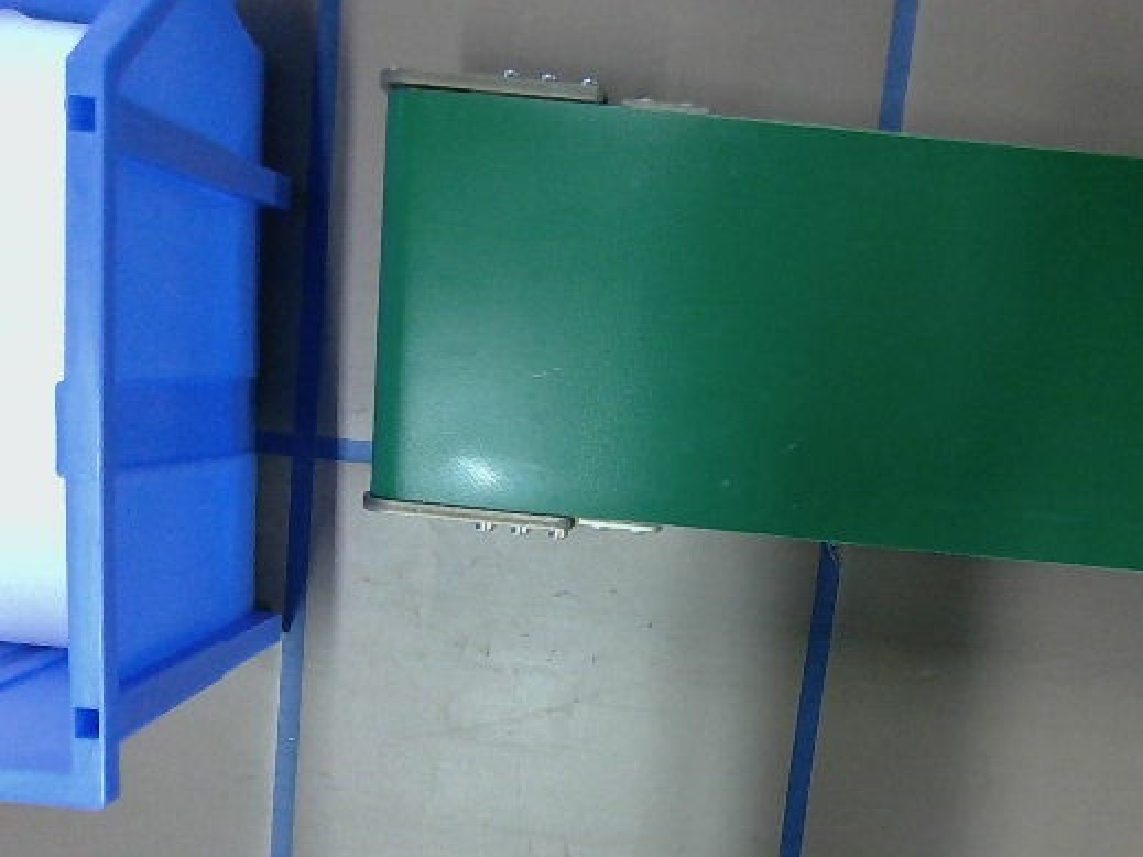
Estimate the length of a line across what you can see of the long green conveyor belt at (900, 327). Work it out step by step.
Physical size ≈ 14.9 cm
Edge pixels: (880, 545), (918, 139)
Size in the image = √((918 − 880)² + (545 − 139)²) = 408 px
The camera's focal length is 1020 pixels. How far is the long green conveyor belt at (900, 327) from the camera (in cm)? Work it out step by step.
Distance = focal length × physical size ÷ size in the image = 1020 × 14.9 ÷ 408 = 37.2 cm
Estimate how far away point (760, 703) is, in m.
0.47
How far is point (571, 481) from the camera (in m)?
0.39
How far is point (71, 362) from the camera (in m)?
0.32
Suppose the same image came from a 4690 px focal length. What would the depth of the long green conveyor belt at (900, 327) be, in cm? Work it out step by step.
Distance = focal length × physical size ÷ size in the image = 4690 × 14.9 ÷ 408 = 171.3 cm
